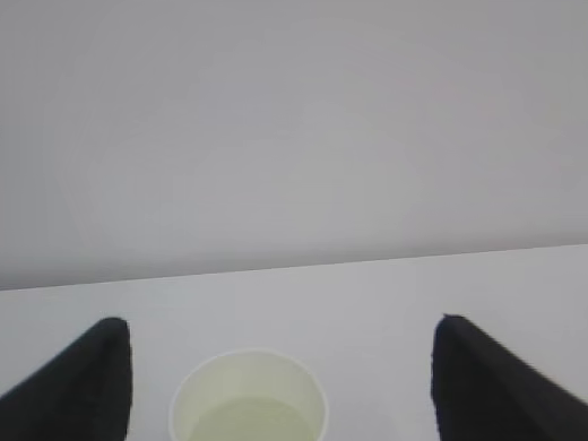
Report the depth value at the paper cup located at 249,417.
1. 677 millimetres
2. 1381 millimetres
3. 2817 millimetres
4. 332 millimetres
4
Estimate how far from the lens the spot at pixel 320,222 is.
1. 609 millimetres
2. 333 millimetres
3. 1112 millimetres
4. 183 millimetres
1
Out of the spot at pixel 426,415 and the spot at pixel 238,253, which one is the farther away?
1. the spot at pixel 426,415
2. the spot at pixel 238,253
2
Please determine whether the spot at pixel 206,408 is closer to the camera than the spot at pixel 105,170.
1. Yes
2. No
1
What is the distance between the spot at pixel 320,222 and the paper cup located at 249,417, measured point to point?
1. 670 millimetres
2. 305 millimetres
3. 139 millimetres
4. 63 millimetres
2
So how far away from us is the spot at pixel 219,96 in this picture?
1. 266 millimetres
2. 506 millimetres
2
